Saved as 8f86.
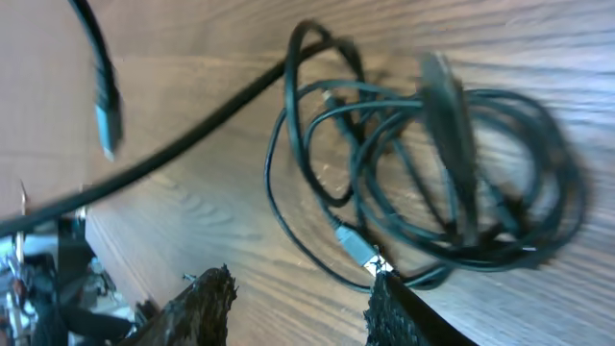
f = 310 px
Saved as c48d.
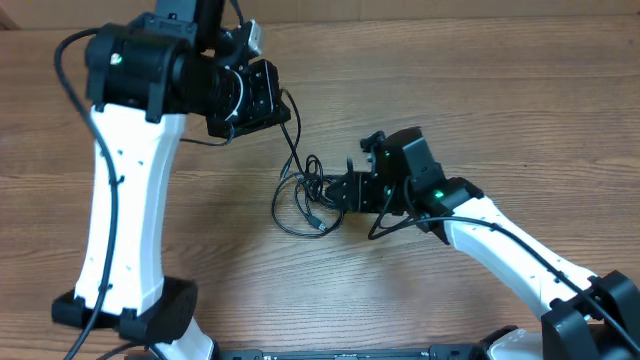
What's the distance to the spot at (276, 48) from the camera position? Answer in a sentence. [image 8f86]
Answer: The spot at (276, 48) sits about 27.2 cm away.
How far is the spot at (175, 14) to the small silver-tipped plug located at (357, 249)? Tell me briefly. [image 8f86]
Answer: Just about 38.3 cm.
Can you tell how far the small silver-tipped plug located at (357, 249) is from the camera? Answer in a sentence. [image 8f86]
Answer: It's 21.3 cm away.
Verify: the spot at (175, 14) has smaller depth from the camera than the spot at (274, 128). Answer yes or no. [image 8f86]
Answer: No
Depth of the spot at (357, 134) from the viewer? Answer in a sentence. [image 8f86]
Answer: The camera is 21.1 cm from the spot at (357, 134).
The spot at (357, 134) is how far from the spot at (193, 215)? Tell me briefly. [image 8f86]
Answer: Around 25.3 cm, point to point.
